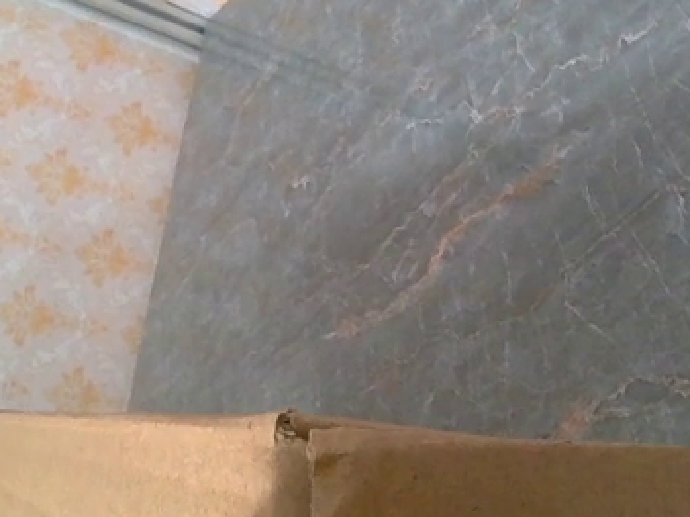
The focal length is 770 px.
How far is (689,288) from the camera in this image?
0.752 ft

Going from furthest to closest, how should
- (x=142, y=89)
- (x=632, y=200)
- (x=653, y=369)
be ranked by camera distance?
(x=142, y=89) → (x=632, y=200) → (x=653, y=369)

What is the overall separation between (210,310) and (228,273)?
3.6cm

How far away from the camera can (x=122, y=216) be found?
802 millimetres

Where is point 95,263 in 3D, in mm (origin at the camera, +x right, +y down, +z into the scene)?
(-252, 5, 785)

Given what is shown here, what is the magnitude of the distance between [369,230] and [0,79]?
20.31 inches

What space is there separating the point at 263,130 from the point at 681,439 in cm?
41.6

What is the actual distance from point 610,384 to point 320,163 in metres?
0.270

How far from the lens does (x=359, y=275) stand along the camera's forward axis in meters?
0.403

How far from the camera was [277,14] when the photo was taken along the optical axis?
0.606 meters

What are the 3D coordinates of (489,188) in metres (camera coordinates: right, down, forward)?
(0.062, -0.029, 0.326)

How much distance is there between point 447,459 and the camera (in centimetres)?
9.3

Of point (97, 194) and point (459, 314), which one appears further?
point (97, 194)

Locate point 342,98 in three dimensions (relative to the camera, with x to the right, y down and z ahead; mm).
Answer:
(-1, -97, 471)

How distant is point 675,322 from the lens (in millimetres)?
232

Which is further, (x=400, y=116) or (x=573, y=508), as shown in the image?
(x=400, y=116)

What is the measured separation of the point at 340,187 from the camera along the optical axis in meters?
0.445

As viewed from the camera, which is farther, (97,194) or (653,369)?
(97,194)

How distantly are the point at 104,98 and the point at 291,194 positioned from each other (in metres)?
0.387

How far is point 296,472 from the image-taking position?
84 mm

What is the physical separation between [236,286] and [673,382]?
0.369 metres

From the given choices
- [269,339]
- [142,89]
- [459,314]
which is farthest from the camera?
[142,89]

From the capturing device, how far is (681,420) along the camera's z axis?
22.2cm
